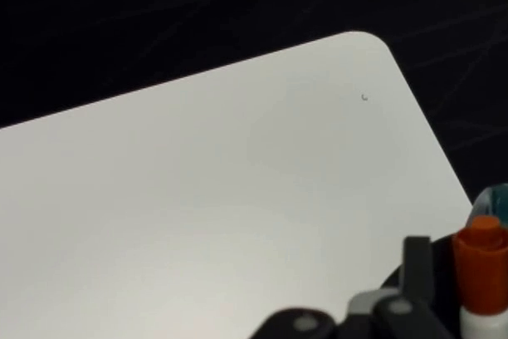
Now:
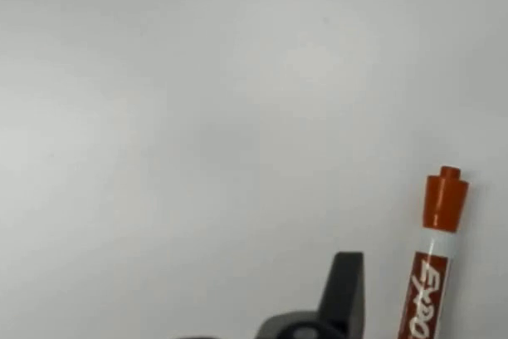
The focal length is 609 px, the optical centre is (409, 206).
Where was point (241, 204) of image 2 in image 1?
out of view
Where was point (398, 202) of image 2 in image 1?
out of view
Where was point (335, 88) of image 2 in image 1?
out of view
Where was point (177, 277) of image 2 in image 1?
out of view
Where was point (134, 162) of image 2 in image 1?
out of view
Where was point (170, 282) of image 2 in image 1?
out of view
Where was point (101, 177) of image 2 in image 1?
out of view
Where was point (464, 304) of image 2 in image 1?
out of view
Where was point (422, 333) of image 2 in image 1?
out of view
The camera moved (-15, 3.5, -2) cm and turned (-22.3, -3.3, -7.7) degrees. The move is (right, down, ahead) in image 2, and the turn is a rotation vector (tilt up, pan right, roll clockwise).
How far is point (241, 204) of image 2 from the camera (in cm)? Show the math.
In image 1: out of view, so can't triangulate
Depth ~ 27.2 cm
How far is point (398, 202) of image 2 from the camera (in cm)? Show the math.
In image 1: out of view, so can't triangulate
Depth ~ 27.8 cm
